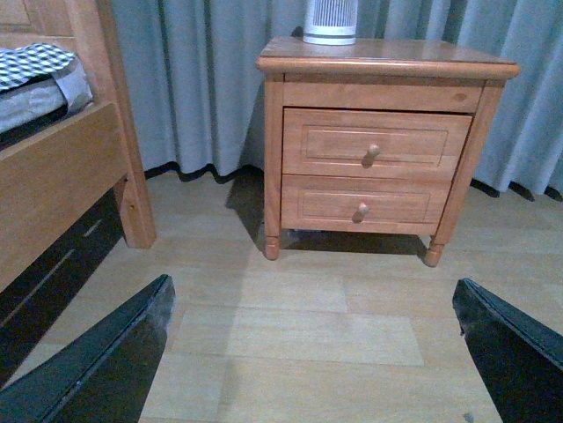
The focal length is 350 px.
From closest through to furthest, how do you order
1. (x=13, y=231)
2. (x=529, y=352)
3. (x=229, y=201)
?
(x=529, y=352) < (x=13, y=231) < (x=229, y=201)

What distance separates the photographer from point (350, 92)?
0.65 metres

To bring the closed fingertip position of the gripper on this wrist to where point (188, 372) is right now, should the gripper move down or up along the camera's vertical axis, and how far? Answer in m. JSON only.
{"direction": "down", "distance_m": 0.255}

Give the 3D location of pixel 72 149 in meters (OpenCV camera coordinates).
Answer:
(-0.353, -0.114, 0.590)

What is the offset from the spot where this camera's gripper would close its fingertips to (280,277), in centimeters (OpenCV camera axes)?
(-1.1, 12.3, 73.9)

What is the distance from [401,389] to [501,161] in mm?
879

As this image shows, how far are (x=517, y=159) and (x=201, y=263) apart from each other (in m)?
1.06

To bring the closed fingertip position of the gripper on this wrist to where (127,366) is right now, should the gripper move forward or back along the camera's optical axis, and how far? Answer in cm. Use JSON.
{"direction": "back", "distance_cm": 2.5}

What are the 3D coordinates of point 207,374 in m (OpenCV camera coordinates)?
(-0.131, 0.279, 0.620)

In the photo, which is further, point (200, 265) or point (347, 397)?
point (200, 265)

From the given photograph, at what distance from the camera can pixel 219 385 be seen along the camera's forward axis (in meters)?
0.60

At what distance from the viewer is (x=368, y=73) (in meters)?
0.62

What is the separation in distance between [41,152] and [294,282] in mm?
555

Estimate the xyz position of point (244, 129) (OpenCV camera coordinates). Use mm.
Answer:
(-122, -283, 1151)

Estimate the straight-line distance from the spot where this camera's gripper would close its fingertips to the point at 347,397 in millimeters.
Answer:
574

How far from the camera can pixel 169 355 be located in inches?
25.48

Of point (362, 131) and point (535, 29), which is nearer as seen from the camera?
point (362, 131)

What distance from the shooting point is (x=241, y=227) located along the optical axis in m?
1.02

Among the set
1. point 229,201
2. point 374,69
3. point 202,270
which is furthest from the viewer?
point 229,201

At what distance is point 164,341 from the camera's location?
9.5 centimetres

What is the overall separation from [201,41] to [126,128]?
43.5 cm

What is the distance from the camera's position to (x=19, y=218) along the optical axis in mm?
499

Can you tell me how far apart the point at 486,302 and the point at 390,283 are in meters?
0.78

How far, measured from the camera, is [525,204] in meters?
1.15

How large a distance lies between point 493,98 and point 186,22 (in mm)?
790

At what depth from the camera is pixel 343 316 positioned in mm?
739
